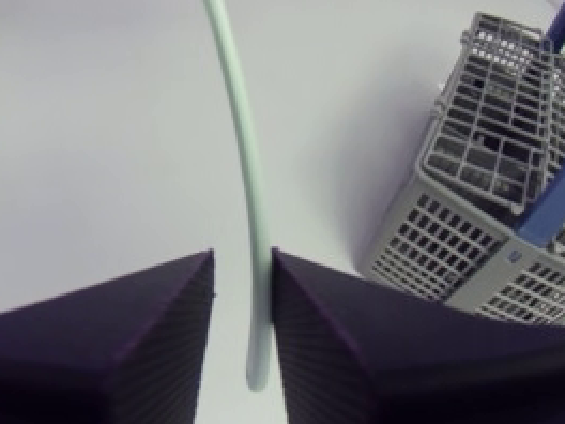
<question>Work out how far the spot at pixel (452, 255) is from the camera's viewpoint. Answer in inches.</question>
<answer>11.2 inches from the camera.</answer>
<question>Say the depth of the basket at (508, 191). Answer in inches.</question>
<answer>About 9.5 inches from the camera.</answer>
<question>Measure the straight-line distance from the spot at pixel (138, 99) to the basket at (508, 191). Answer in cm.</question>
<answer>Somewhere around 30.7 centimeters.</answer>
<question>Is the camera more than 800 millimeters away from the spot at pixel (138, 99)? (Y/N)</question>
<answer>N.</answer>
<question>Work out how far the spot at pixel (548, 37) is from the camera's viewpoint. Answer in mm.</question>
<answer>Looks like 347 millimeters.</answer>
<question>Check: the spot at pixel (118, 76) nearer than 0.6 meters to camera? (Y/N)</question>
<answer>Y.</answer>
